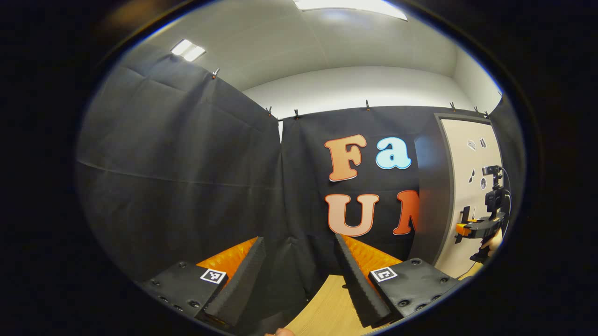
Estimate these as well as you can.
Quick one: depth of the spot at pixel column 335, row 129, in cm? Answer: Roughly 103.2 centimeters.
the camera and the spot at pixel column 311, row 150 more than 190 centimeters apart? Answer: Nope.
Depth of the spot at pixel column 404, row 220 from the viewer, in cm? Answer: It's about 66.6 centimeters away.
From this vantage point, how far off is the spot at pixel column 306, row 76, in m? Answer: Looks like 1.625 meters.
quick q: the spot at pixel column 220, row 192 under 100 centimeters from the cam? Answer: Yep.
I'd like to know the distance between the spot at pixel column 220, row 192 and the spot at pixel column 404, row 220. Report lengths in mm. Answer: Somewhere around 990 millimeters.
